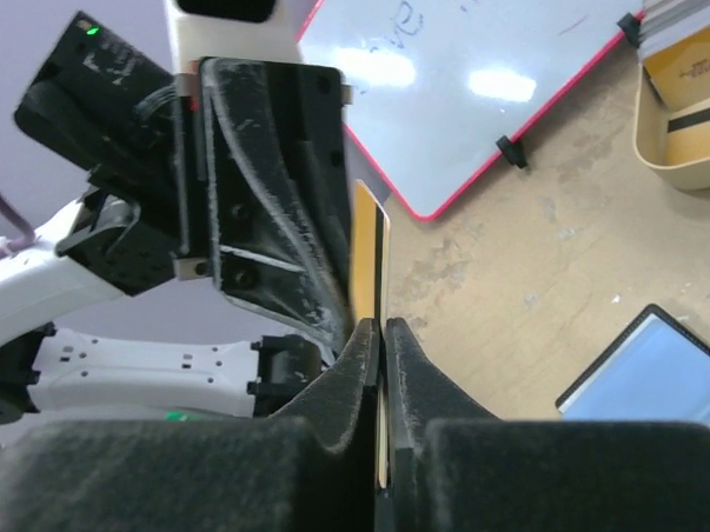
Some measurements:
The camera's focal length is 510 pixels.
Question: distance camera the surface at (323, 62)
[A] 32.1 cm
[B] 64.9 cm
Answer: [B]

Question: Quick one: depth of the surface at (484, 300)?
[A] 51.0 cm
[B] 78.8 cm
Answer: [A]

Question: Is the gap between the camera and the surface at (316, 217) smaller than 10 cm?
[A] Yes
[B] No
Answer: [B]

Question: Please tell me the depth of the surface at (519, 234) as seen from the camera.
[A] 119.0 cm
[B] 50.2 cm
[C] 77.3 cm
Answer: [B]

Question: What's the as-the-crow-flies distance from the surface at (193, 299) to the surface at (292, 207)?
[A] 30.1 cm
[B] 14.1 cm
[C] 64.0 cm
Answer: [C]

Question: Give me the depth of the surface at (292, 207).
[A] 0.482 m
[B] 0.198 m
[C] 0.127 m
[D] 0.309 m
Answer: [B]

